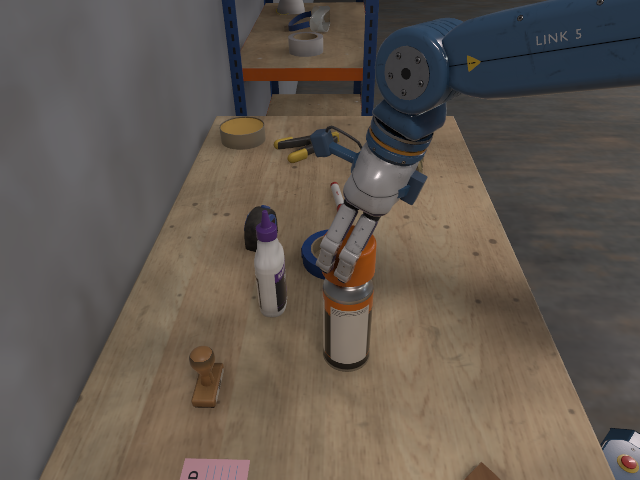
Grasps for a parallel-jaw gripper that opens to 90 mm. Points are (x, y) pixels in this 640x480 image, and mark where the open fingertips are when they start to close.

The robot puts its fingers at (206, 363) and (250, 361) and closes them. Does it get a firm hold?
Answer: No

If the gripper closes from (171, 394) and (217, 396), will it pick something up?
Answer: No

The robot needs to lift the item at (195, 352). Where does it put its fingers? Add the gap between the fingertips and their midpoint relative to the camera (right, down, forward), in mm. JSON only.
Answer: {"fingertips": [[187, 378], [221, 359]], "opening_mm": 47, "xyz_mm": [-145, 161, 623]}

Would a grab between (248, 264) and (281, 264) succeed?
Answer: No

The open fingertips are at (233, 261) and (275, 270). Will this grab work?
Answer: No

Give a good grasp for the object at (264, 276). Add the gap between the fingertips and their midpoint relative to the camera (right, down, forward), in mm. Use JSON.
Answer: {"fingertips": [[247, 231], [284, 232]], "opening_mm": 52, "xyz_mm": [-75, -12, 688]}

